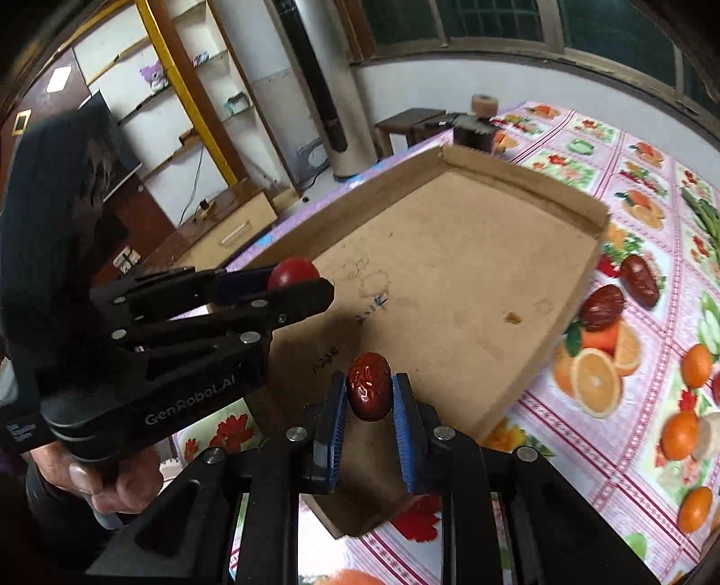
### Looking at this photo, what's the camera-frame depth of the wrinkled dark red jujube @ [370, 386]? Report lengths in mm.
111 mm

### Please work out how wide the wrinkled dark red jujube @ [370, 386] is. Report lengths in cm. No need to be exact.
2 cm

